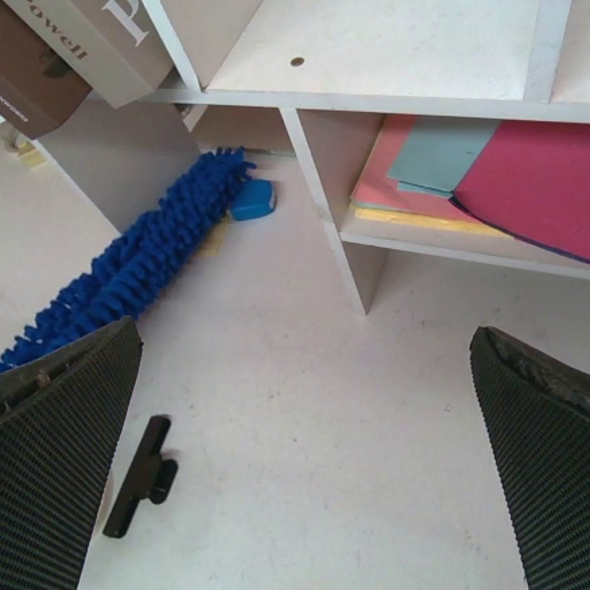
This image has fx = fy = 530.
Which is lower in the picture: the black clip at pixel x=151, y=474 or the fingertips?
the black clip at pixel x=151, y=474

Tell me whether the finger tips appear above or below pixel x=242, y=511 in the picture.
above

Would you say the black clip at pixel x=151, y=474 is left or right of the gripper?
left

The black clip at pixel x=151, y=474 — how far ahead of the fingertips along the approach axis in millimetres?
69

